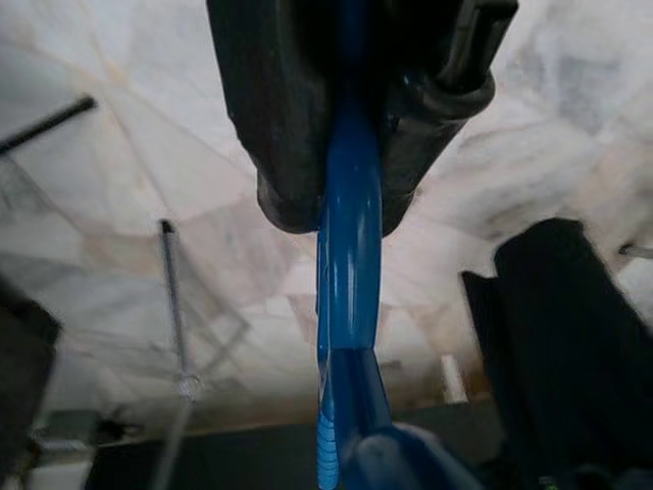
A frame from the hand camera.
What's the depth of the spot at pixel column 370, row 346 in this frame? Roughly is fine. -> 0.07 m
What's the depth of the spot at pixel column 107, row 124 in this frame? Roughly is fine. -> 0.79 m
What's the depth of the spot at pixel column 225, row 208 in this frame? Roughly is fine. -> 0.92 m
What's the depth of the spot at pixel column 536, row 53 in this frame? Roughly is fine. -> 0.72 m
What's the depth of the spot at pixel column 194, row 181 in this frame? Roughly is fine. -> 0.88 m
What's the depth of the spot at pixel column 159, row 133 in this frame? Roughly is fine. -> 0.80 m
